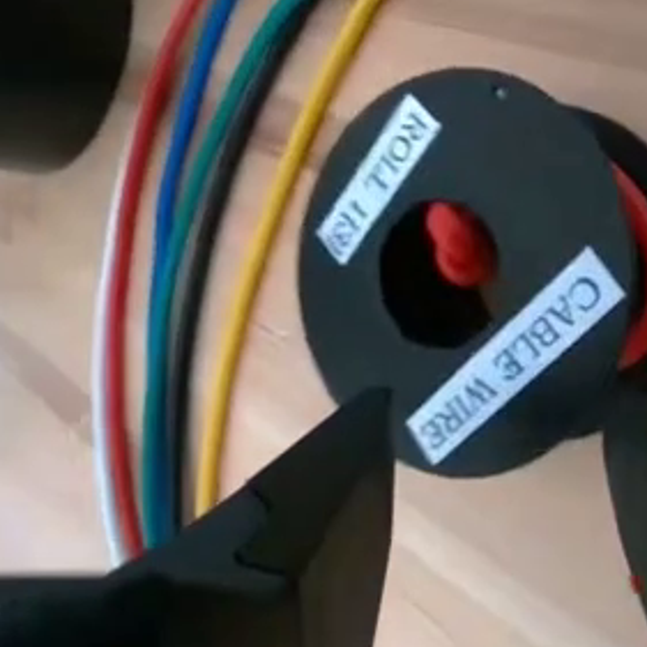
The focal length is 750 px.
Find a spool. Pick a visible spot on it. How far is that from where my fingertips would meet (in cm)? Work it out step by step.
Where the fingertips would meet: at (506, 411), depth: about 10.9 cm
Spool: at (500, 240), depth: about 11.5 cm
Ahead = object depth - fingertip depth = 11.5 - 10.9 = 0.6 cm
Right of the fingertips: about 0.0 cm
Down from the fingertips: about -2.5 cm
Total distance = sqrt(ahead^2 + right^2 + down^2) = sqrt(0.6^2 + 0.0^2 + (-2.5)^2) = 2.6 cm
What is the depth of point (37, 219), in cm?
26.4
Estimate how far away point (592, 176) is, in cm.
10.7
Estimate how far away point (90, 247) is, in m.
0.24
